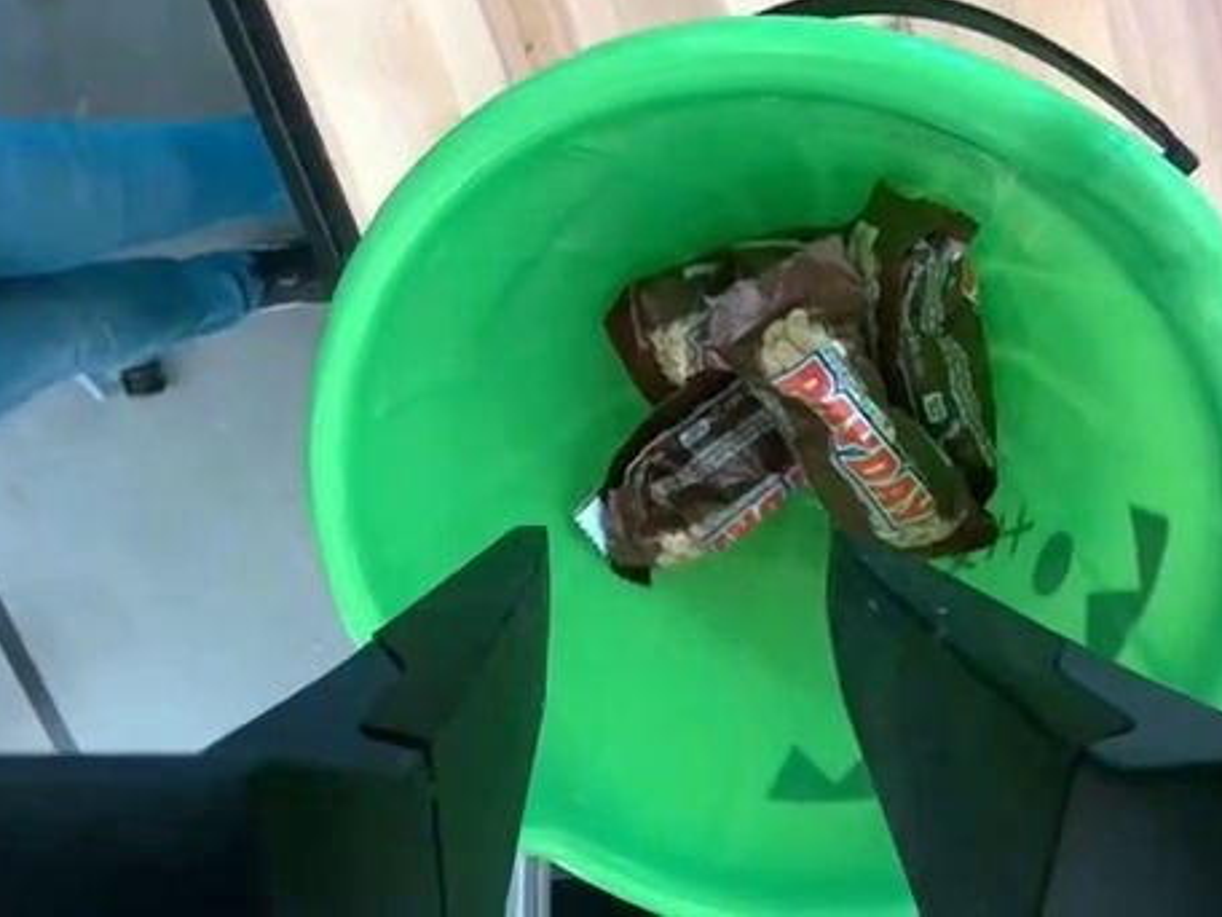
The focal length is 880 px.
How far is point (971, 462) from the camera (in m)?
0.232
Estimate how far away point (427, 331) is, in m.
0.171
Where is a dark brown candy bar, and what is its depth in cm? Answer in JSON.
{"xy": [700, 478], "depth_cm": 24.1}
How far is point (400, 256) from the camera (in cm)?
14.8
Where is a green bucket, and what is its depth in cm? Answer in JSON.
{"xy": [467, 301], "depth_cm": 17.8}
